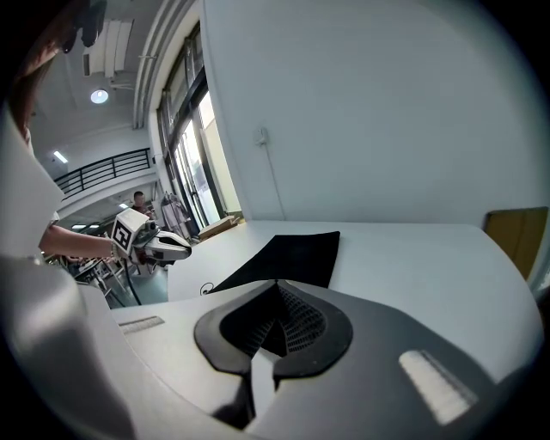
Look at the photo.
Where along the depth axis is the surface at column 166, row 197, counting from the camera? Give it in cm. 269.2cm
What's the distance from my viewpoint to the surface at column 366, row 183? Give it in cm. 47.1cm
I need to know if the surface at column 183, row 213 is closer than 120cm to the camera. nope
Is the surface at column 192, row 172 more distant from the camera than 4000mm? nope
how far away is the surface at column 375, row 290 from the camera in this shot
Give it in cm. 17.3cm
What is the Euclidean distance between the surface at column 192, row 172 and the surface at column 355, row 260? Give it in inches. 110.9in
